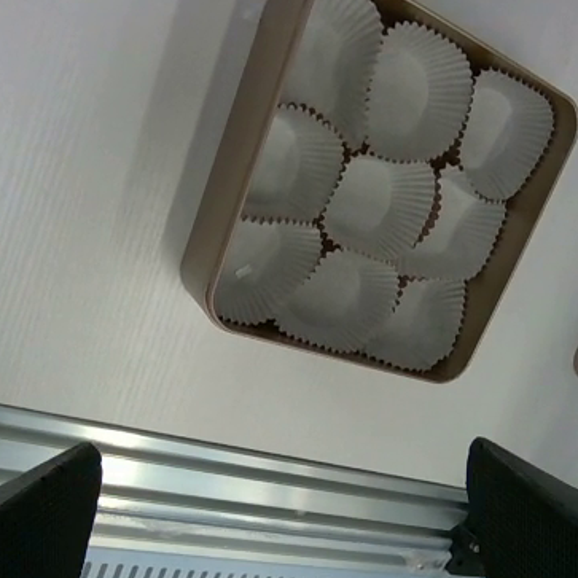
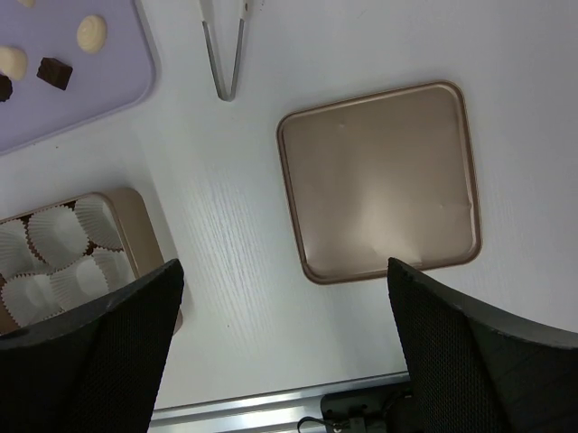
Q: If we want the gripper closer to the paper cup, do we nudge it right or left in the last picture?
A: Left
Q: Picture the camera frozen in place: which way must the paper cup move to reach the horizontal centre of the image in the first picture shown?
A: Left
